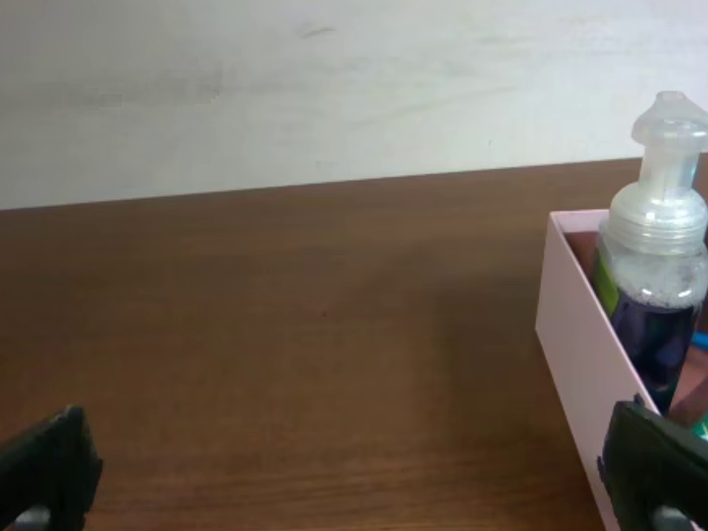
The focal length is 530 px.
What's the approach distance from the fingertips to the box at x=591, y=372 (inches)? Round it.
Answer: 5 inches
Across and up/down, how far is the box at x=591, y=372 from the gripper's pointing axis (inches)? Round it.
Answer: right 5 inches, then down 4 inches
